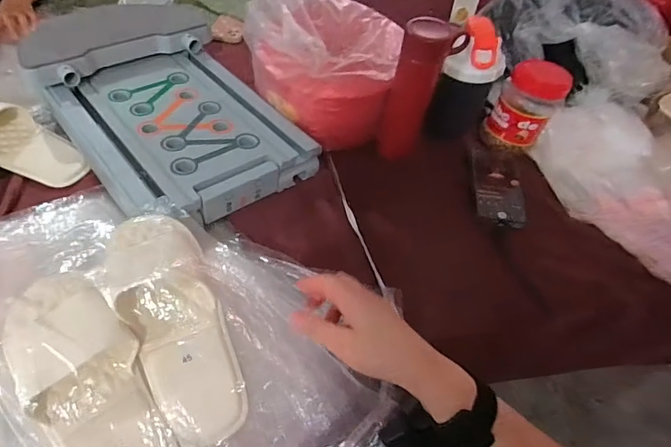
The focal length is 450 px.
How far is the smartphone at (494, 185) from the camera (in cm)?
73.2
